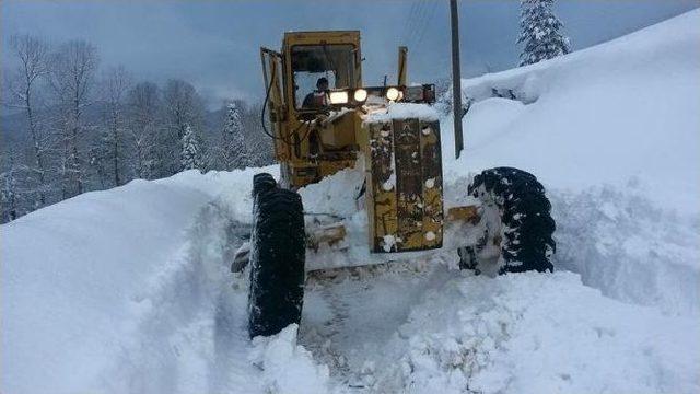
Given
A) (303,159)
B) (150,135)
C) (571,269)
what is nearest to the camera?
(571,269)

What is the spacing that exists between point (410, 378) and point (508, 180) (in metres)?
2.12

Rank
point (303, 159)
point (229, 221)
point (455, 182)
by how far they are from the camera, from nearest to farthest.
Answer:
point (303, 159) → point (455, 182) → point (229, 221)

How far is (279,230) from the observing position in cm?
483

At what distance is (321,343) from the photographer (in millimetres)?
5145

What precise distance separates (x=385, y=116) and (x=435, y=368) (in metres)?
1.93

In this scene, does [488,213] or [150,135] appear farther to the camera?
[150,135]

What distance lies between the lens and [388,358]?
15.2 feet

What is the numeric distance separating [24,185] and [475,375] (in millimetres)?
37443

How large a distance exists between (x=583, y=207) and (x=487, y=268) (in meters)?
1.40

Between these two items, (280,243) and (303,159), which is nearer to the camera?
(280,243)

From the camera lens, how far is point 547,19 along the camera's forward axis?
35469 millimetres

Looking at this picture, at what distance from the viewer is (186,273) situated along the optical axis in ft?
18.8

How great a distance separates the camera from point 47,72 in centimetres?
3716

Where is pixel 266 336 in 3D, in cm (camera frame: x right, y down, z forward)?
(-67, 112, 474)

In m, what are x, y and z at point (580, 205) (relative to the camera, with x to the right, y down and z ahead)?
(2.47, 0.09, 6.33)

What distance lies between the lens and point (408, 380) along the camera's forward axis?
4109 mm

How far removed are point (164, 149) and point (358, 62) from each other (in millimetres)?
46535

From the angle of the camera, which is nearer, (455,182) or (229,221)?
(455,182)

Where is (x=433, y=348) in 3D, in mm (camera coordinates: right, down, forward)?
(607, 1099, 4277)

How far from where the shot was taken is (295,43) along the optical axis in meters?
7.78

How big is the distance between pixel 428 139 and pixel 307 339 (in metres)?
2.06

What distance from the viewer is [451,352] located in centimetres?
412
